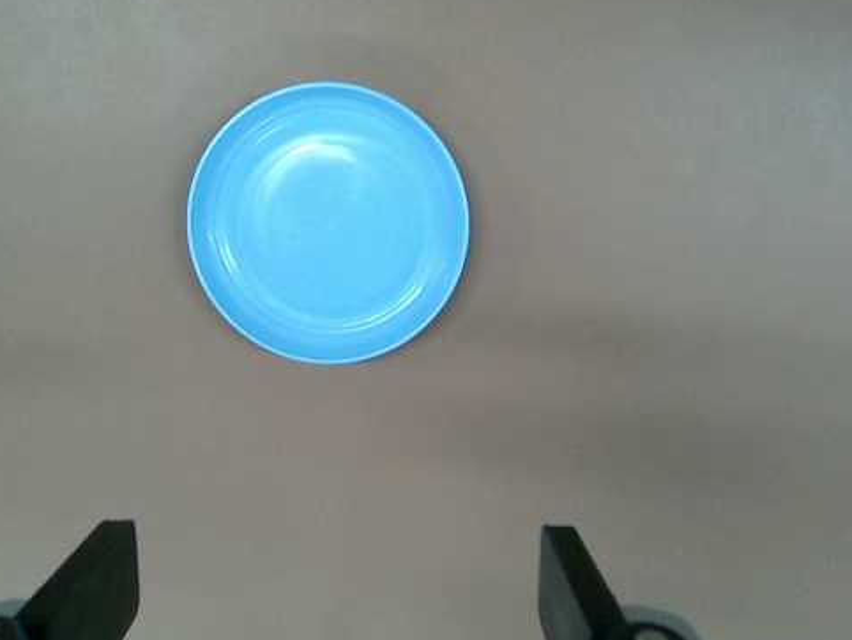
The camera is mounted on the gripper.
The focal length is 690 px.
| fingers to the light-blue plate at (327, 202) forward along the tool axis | 13.6 inches |
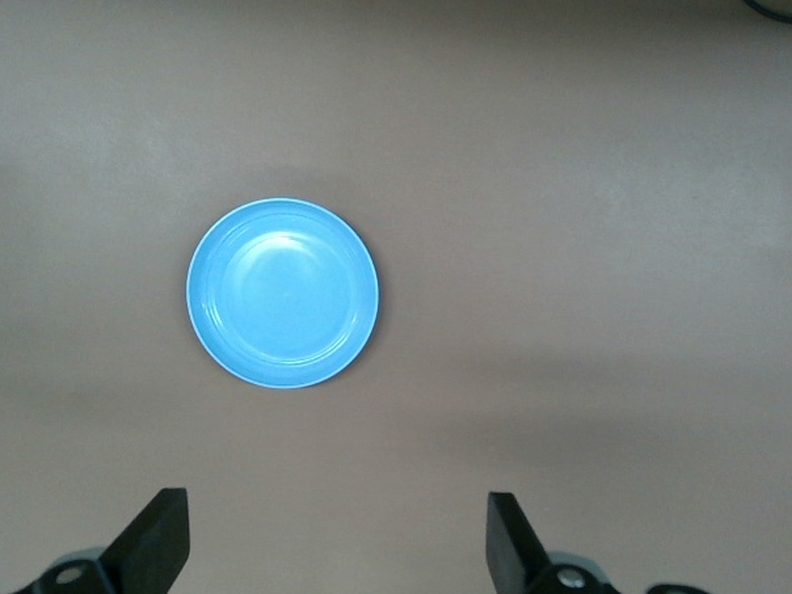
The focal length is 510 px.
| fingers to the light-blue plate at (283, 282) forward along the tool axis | 15.3 inches |
